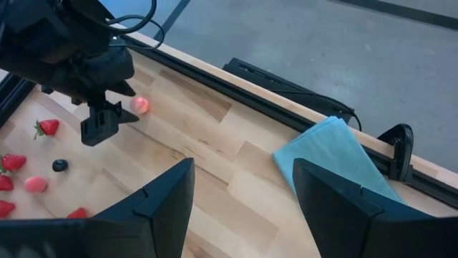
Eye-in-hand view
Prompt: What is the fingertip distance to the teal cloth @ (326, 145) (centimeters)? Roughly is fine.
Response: 26

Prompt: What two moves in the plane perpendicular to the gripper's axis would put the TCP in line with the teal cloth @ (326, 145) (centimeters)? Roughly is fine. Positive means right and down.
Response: (13, 9)

